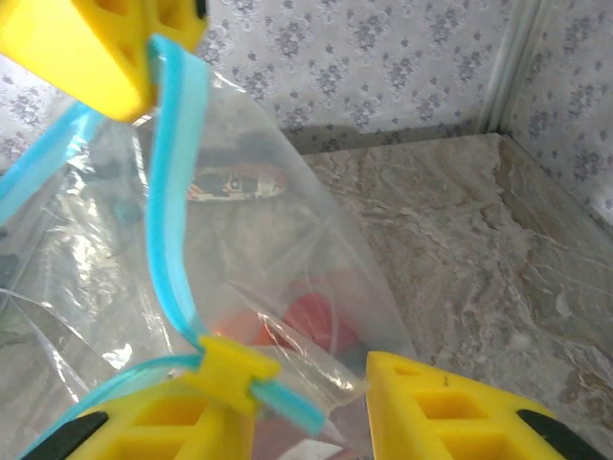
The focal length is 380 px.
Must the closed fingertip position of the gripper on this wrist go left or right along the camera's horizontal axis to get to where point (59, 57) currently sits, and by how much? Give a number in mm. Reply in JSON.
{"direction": "left", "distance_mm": 65}

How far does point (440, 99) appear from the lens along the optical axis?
64.2 centimetres

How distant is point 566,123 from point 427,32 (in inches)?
9.44

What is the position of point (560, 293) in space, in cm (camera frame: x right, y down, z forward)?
(27.1, 6.8, 39.7)

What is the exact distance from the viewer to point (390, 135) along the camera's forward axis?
67.9 cm

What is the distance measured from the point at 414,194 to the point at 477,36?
0.913 feet

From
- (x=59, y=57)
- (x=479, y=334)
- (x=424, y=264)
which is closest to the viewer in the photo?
(x=59, y=57)

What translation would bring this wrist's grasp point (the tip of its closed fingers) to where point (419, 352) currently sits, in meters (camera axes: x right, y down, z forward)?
(0.106, 0.082, 0.265)

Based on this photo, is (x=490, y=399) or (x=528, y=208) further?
(x=528, y=208)

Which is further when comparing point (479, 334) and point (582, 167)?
point (582, 167)

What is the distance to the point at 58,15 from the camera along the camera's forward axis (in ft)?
0.285

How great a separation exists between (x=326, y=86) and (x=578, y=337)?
18.64 inches

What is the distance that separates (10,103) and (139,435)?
680 millimetres

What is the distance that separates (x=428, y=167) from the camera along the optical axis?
1.871 ft

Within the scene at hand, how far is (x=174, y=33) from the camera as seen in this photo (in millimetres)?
110

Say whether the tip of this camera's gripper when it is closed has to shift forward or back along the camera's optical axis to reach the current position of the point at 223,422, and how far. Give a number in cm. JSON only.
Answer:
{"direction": "back", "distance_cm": 3.0}

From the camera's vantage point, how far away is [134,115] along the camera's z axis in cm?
10.7

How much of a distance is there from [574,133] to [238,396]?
61.1 cm

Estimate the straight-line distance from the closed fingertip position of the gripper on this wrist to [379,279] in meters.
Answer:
0.337

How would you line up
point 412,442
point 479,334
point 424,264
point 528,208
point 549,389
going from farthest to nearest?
point 528,208, point 424,264, point 479,334, point 549,389, point 412,442

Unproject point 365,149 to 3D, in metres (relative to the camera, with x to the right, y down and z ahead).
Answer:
(0.094, -0.131, 0.611)

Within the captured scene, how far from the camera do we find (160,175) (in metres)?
0.076

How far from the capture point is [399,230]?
476 millimetres

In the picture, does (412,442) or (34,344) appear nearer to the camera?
(412,442)

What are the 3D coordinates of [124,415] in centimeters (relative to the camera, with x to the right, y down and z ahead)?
(-3.1, 3.2, 6.4)

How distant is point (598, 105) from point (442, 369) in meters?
0.397

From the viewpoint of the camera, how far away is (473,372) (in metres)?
0.342
